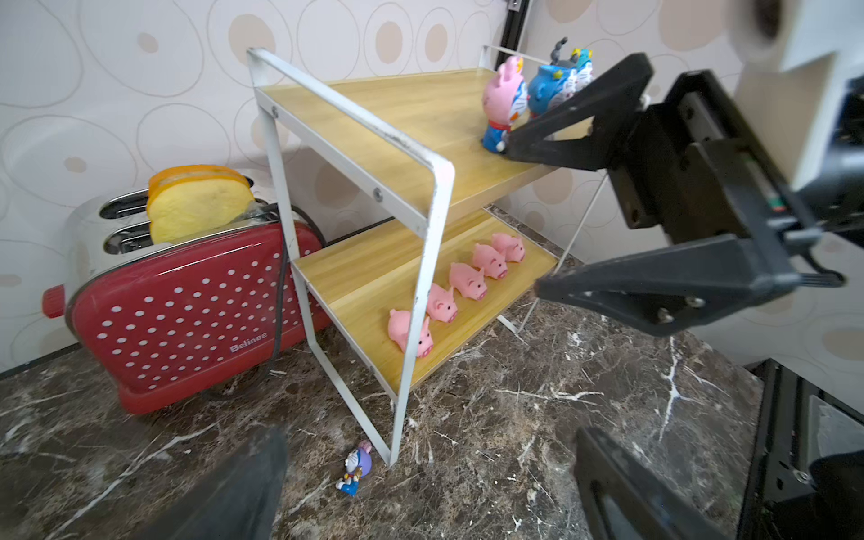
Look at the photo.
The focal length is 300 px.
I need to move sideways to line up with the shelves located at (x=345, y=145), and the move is 2.0 inches to the left.
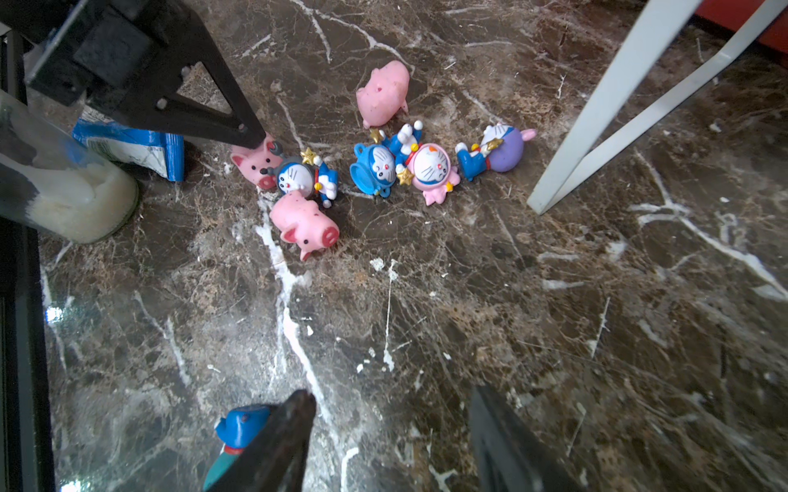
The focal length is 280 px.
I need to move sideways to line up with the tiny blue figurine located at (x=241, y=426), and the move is 3.0 inches to the left.
